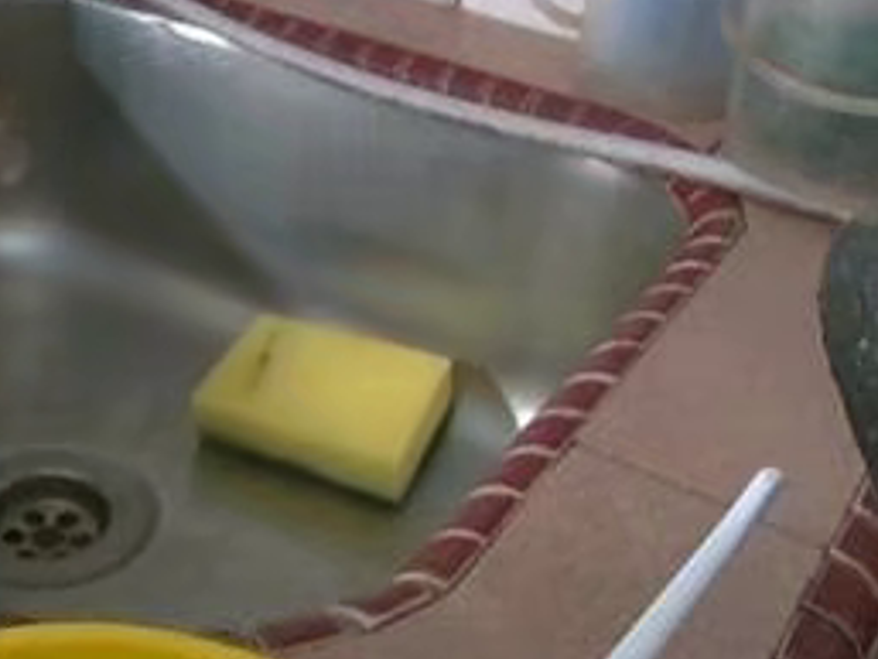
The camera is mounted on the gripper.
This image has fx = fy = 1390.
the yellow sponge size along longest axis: 96 mm
